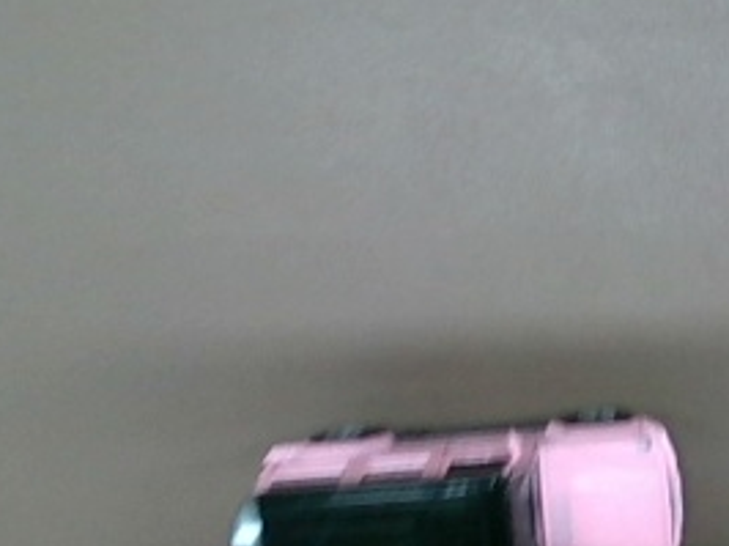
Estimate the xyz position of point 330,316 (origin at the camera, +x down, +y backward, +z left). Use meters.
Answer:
(0.014, -0.343, 0.010)

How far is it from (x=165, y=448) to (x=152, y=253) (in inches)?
2.45

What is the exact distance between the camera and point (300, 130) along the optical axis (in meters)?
0.340

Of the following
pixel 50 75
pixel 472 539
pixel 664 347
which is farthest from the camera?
pixel 50 75

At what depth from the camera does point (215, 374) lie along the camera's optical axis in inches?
13.78

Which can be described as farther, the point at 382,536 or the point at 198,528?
the point at 198,528

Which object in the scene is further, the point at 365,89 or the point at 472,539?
the point at 365,89

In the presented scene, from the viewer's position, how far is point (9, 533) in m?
0.365

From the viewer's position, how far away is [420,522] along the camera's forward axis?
294mm

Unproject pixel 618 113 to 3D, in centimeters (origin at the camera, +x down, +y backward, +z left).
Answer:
(-4.9, -32.3, -7.8)

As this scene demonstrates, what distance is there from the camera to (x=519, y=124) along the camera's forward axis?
0.329 m

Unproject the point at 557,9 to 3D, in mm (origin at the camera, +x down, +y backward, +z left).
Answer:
(-81, -324, -59)

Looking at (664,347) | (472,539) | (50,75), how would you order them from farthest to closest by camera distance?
1. (50,75)
2. (664,347)
3. (472,539)

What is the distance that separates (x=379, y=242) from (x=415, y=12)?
0.235 feet

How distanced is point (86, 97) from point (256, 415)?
0.111 metres

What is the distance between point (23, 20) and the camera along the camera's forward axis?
35.2cm

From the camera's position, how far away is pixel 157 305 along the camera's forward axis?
1.153 feet

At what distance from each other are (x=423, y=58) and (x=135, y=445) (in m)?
0.153

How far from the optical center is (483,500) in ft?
0.957

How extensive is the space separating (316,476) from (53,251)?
0.115 metres

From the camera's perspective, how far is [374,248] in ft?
1.112

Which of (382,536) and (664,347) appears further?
(664,347)

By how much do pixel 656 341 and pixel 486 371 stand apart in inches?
2.16
